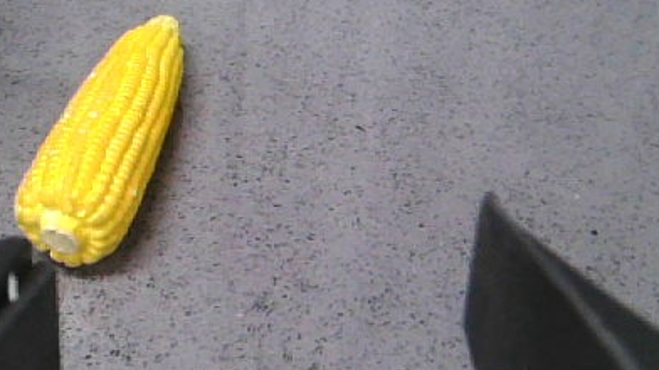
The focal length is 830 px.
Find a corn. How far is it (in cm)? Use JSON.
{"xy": [88, 175], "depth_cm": 35.1}
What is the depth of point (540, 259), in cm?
9.8
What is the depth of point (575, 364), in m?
0.083
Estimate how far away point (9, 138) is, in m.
0.437
